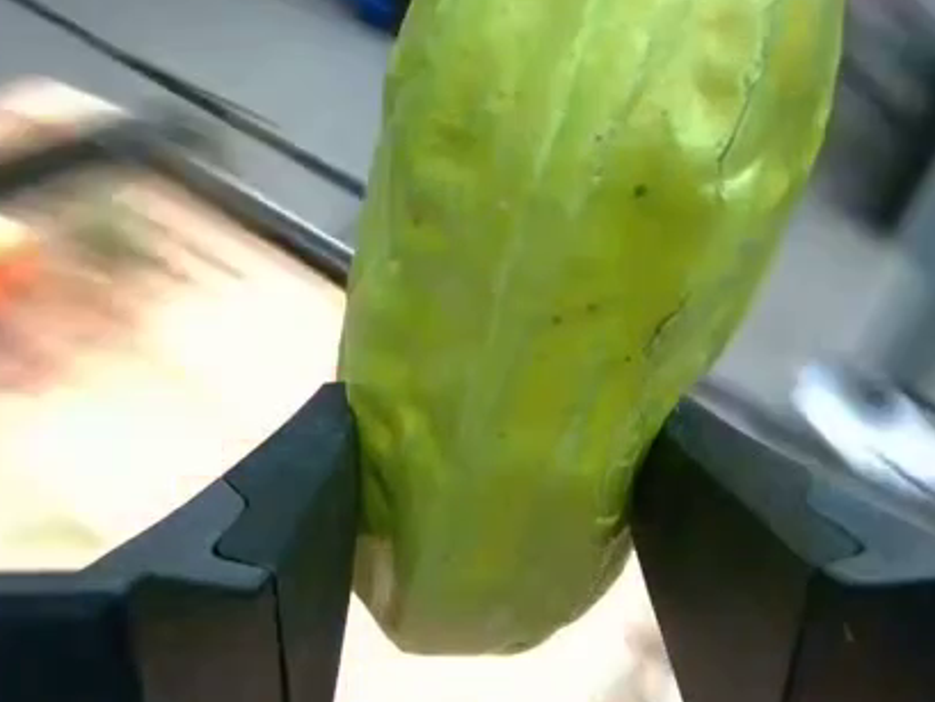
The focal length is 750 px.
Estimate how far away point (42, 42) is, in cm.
275.6
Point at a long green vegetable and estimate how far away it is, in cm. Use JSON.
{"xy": [590, 257], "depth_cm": 7.7}
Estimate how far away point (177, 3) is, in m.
3.292
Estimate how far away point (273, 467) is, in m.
0.077
